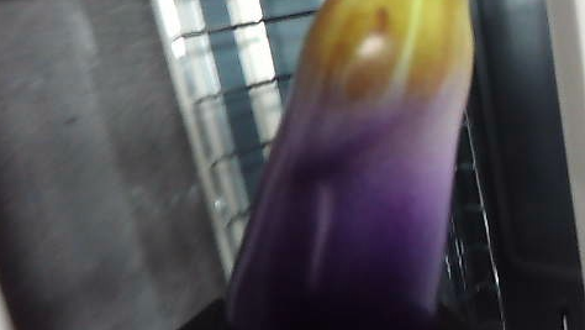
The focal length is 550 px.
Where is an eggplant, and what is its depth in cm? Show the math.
Position in the image: (338, 268)
Endpoints: (265, 173), (449, 193)
Size in the image = √((449 - 265)² + (193 - 173)²) = 185 px
True size ≈ 3.1 cm
Depth = focal length × true size / size in the image = 550 × 3.1 / 185 = 9.2 cm
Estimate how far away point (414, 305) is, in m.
0.089
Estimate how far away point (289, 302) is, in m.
0.087
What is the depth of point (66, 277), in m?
0.247
